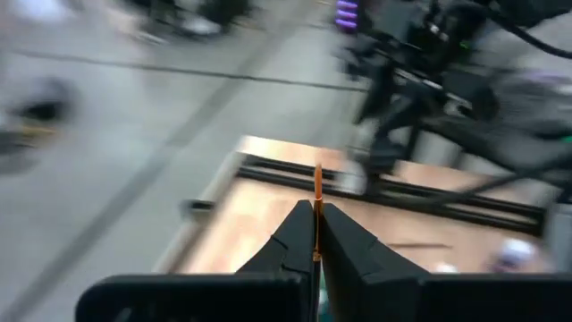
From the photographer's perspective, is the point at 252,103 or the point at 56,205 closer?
the point at 56,205

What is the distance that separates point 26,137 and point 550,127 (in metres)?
3.50

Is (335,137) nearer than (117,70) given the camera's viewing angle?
Yes

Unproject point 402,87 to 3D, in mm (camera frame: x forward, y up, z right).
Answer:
(376, 100, 149)

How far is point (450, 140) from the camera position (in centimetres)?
82.2

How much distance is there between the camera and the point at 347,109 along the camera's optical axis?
2687mm

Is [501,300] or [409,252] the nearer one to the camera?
[501,300]

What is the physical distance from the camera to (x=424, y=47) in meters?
0.34

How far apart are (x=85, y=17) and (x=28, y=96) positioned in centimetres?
326.8

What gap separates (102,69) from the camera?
3536mm

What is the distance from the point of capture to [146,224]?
1773 millimetres

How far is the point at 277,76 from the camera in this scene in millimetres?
3250

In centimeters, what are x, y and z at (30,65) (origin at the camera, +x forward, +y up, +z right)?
(365.0, 124.9, -328.7)

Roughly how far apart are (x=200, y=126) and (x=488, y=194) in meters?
2.28

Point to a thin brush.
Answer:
(318,193)

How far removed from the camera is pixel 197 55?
382.0cm

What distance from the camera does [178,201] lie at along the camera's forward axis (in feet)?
6.27

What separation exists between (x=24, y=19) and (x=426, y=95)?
239.01 inches
